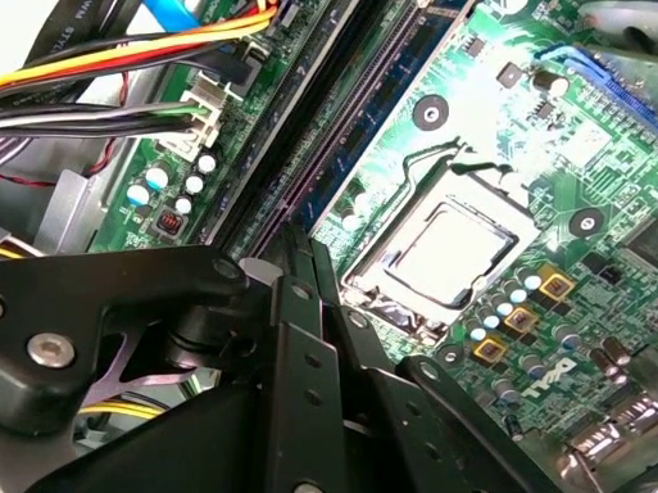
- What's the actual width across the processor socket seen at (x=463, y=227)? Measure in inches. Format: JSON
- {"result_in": 2.6}
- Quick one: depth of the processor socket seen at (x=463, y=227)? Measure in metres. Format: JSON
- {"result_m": 0.186}
